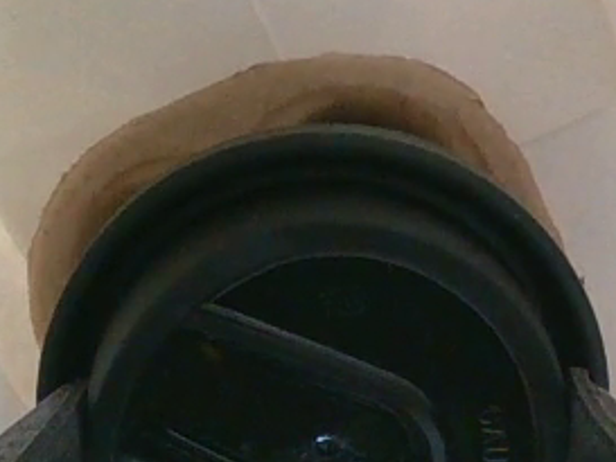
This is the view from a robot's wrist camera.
In this picture, how far from the camera is the point at [7, 118]? Tell me briefly. The point at [7, 118] is at a depth of 8.2 inches.
Depth of the point at [183, 409] from the viewer? Tell me briefly. The point at [183, 409] appears at a camera distance of 5.6 inches.
3 inches: is the point at [524, 253] farther than that from the camera? Write 1 for yes and 0 for no. 1
Length of the straight line joining the point at [7, 118] and the point at [260, 165]? Tell me briefly. The distance from the point at [7, 118] to the point at [260, 165] is 3.6 inches.
